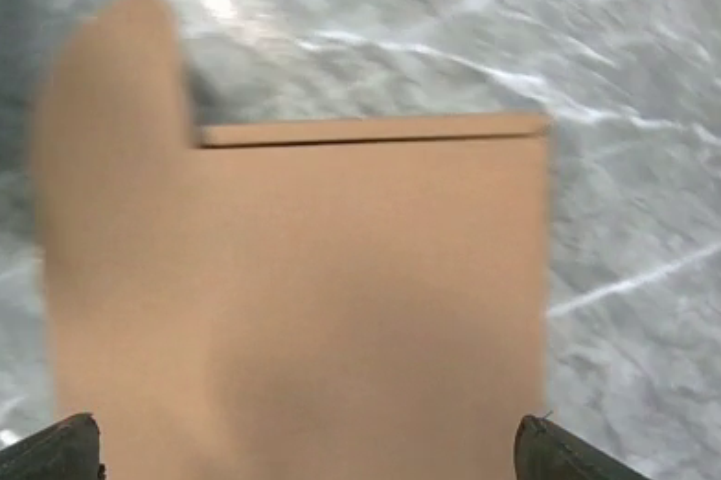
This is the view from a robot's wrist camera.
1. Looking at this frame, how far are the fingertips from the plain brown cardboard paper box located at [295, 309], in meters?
0.055 meters.
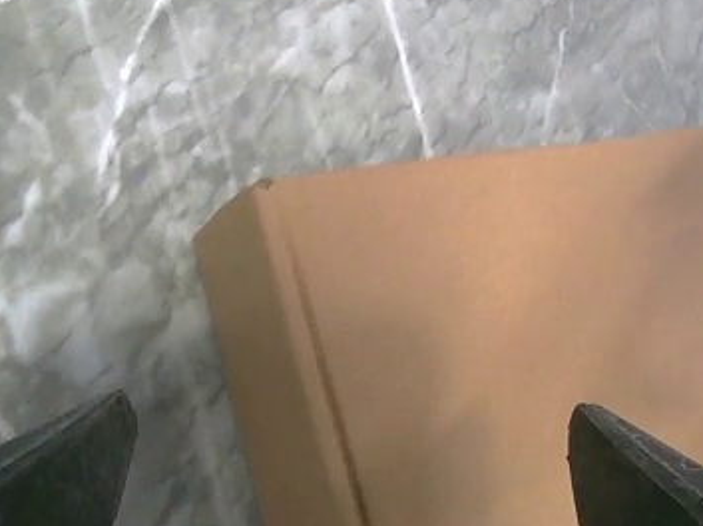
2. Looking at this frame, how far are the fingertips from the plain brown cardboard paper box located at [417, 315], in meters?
0.053 meters.
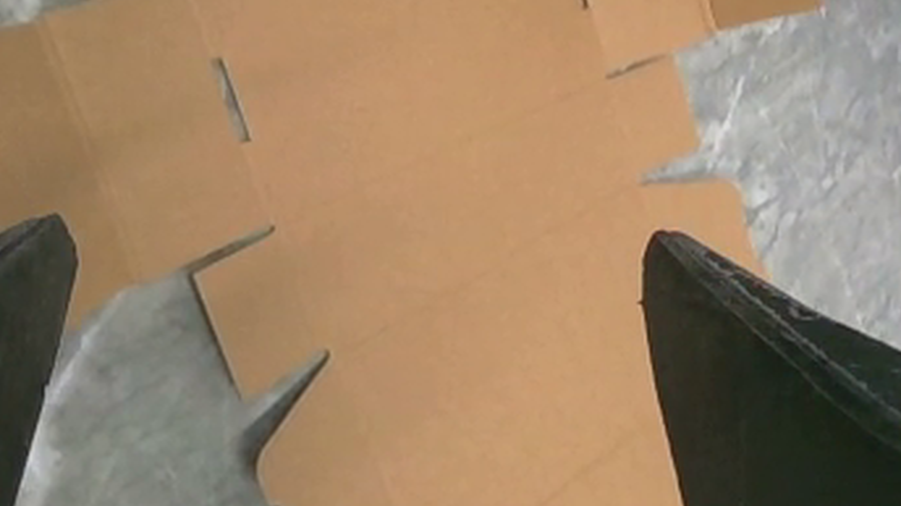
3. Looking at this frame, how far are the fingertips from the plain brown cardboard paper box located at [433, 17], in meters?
0.266 meters.
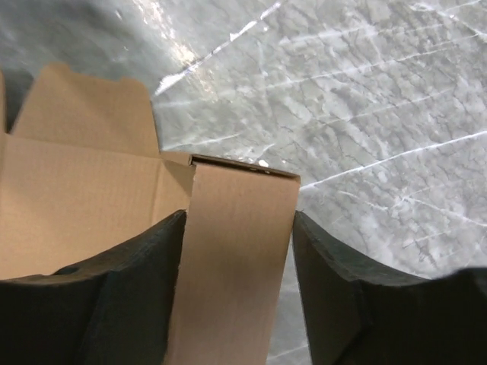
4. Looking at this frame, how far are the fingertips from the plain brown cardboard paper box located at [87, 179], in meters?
0.112 meters.
